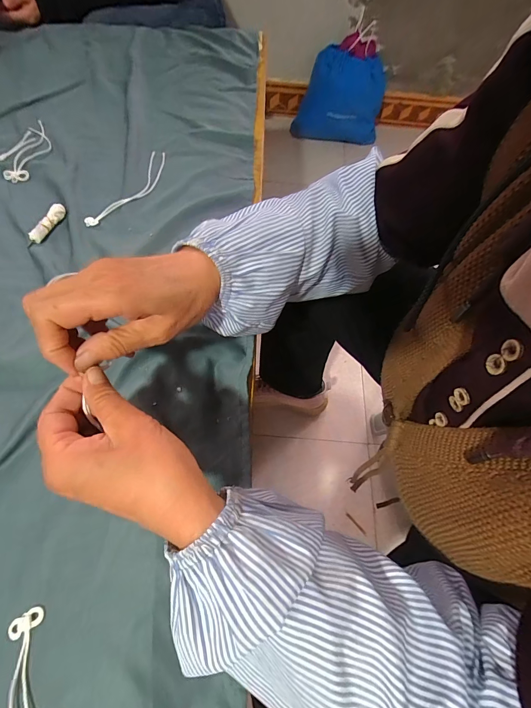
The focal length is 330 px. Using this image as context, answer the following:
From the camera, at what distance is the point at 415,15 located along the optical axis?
120.1cm

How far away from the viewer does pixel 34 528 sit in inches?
11.19

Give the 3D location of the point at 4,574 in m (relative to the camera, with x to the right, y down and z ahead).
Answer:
(-0.218, 0.185, 0.271)

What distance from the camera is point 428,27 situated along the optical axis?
1.242m

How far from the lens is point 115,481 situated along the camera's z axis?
18.5 centimetres

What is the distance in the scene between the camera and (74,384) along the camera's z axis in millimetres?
228

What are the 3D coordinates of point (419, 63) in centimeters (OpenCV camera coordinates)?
(61.6, -116.0, 135.5)

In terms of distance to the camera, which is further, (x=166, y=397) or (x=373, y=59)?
(x=373, y=59)

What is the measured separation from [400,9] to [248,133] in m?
1.111

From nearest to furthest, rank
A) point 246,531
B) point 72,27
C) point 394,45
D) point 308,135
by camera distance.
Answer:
point 246,531 < point 72,27 < point 394,45 < point 308,135

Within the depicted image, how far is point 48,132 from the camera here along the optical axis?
57.9 cm

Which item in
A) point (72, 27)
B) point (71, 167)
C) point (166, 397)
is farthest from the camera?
point (72, 27)

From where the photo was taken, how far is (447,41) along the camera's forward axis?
51.07 inches

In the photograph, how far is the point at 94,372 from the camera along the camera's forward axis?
0.757ft

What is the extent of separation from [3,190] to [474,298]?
0.627 metres

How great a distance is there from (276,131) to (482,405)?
1.725m

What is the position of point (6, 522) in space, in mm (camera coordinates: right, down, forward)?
(-228, 149, 287)

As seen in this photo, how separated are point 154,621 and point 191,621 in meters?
0.110

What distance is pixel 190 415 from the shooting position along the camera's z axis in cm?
34.3

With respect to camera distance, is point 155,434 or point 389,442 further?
point 389,442

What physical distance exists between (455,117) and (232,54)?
668 mm

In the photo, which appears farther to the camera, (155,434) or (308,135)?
(308,135)

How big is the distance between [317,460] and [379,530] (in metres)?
0.197
